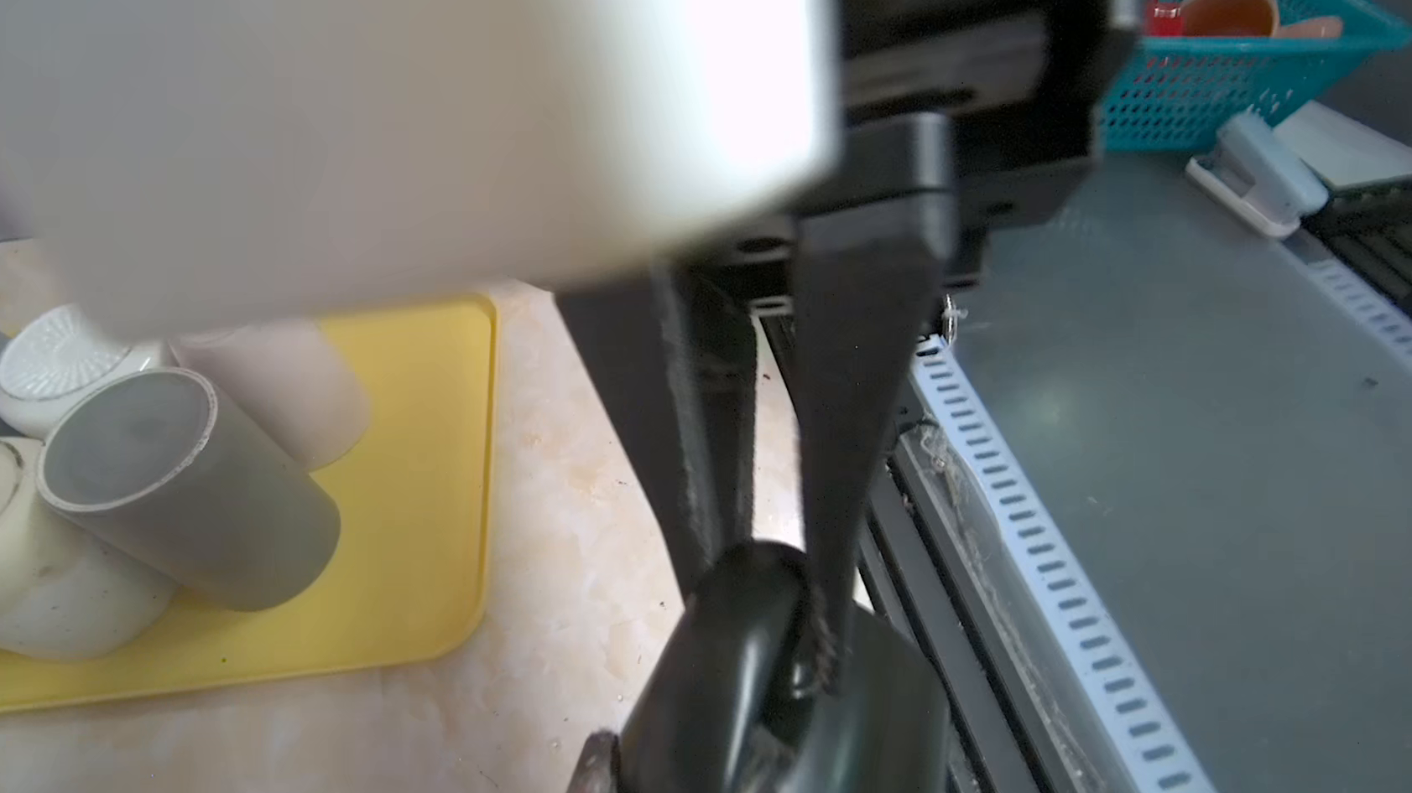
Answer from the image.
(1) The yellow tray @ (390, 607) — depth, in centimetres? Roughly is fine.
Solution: 33 cm
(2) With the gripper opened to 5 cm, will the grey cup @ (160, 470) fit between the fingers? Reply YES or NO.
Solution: NO
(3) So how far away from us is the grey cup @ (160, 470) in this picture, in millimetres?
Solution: 246 mm
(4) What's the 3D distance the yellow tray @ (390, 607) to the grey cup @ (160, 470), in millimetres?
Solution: 130 mm
